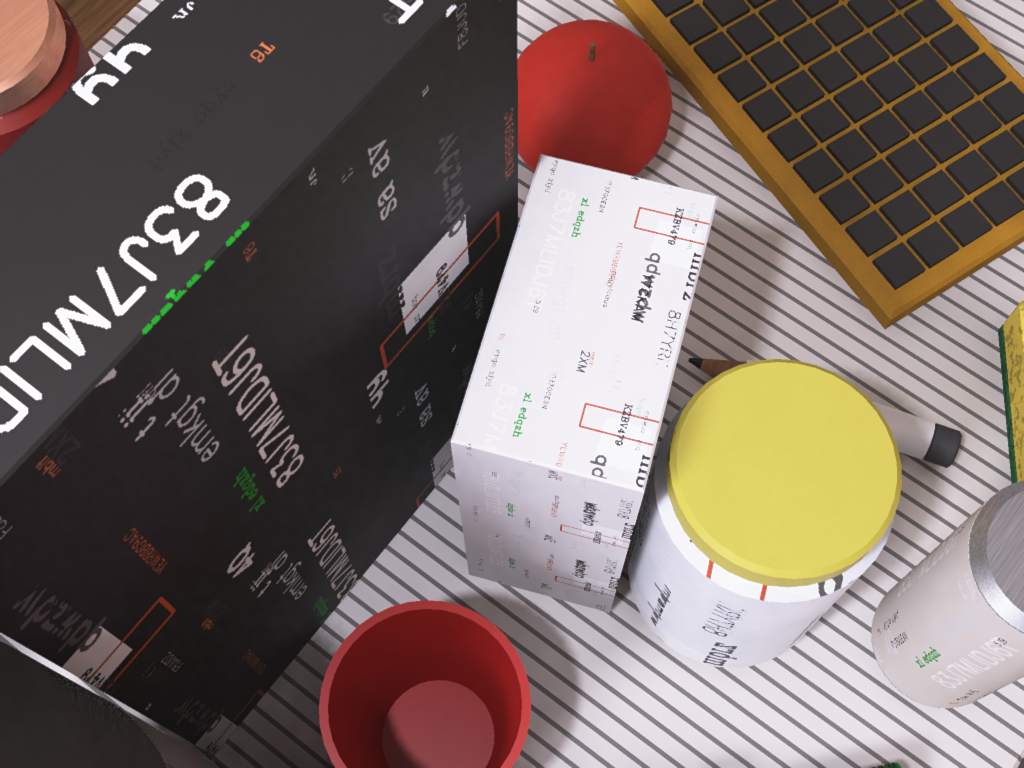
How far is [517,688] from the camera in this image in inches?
17.94

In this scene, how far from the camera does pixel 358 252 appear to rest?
0.35 m

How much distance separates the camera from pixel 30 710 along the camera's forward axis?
0.951 ft

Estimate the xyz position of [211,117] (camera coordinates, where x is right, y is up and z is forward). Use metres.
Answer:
(-0.067, 0.060, 0.300)

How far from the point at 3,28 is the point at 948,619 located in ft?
1.26

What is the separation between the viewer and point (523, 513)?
0.45 m

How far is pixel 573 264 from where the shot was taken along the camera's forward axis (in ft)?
1.38

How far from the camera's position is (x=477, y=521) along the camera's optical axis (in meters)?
0.47

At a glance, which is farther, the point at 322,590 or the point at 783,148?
the point at 783,148

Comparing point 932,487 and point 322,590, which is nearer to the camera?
point 322,590

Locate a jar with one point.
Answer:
(761, 511)

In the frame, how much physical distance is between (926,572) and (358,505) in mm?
201

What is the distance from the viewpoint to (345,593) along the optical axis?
54.2 cm

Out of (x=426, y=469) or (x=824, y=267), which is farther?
(x=824, y=267)

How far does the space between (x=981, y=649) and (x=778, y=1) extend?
0.33 m

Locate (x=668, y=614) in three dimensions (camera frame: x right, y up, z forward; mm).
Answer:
(58, -85, 496)

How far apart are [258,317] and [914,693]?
321 millimetres

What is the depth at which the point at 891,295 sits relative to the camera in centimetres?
58.0
